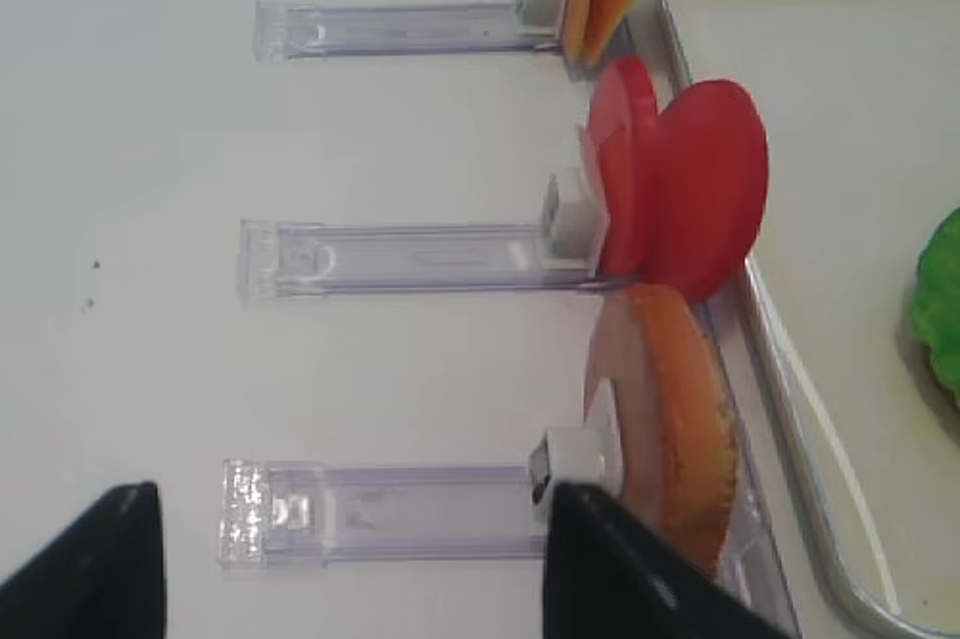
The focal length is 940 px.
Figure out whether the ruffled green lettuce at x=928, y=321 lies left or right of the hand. Right
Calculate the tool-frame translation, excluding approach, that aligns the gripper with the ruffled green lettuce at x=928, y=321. 7.4 inches right, then 1.9 inches down
